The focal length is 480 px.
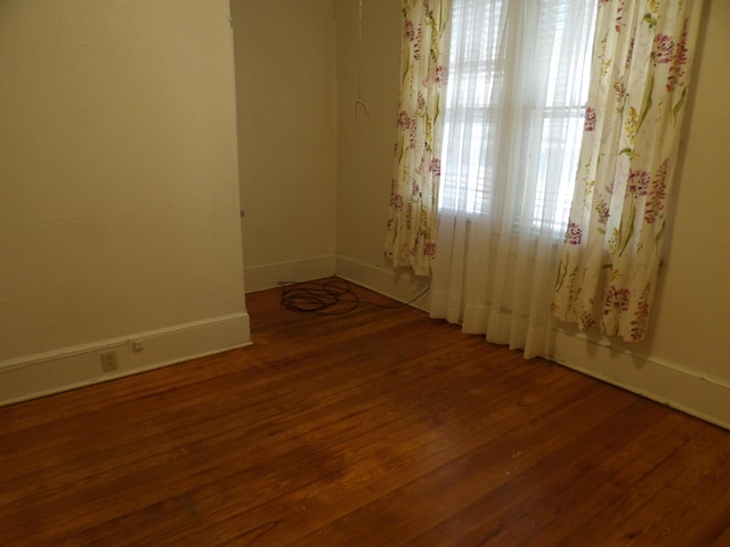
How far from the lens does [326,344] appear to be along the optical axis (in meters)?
2.94

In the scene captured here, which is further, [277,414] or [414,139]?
[414,139]

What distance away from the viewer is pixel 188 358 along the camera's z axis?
271 cm

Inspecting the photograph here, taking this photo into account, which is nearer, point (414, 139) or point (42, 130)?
point (42, 130)

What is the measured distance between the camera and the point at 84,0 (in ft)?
6.93

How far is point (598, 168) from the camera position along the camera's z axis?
2.30 metres

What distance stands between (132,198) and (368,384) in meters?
1.53

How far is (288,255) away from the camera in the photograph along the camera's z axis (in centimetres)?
405

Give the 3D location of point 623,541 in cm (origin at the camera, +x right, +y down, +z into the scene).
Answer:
(83, 87, 154)

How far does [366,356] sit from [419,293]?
94cm

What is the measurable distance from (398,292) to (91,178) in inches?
87.9

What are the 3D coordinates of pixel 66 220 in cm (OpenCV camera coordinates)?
(-141, -25, 225)

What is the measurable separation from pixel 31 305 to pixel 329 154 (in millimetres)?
2531

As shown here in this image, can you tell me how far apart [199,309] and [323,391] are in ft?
2.93

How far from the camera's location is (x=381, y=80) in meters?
3.56

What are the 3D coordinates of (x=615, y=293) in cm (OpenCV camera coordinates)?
(123, 10, 234)

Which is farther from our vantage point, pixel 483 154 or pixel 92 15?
pixel 483 154

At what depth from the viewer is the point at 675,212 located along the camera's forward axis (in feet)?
7.13

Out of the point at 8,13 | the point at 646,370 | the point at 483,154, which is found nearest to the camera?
the point at 8,13

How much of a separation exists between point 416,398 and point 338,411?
40 cm

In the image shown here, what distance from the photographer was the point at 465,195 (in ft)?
9.77

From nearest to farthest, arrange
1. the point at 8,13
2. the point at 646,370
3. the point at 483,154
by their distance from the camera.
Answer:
the point at 8,13 < the point at 646,370 < the point at 483,154

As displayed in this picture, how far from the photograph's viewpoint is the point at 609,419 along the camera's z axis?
2.20 m
